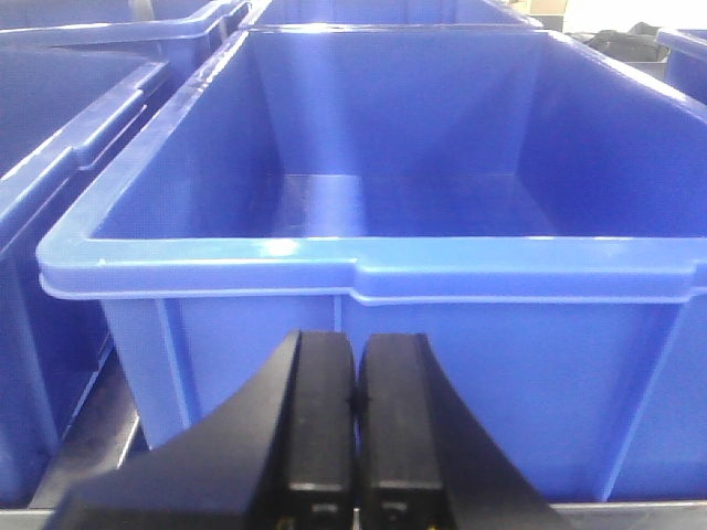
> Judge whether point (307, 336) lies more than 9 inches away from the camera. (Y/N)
N
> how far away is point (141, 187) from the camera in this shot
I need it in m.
About 0.260 meters.
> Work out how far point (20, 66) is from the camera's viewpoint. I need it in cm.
About 47.8 centimeters.
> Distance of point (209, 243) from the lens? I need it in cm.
20.0 centimeters from the camera.
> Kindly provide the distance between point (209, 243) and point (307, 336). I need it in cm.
About 8.9 centimeters, straight-line.
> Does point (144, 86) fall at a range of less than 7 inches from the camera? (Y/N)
N
